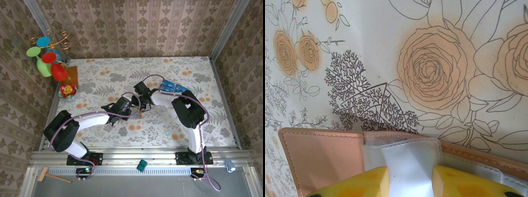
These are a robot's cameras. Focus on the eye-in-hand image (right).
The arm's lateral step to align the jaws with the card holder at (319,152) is 58mm to the left.
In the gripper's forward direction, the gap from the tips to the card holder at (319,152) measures 18mm.
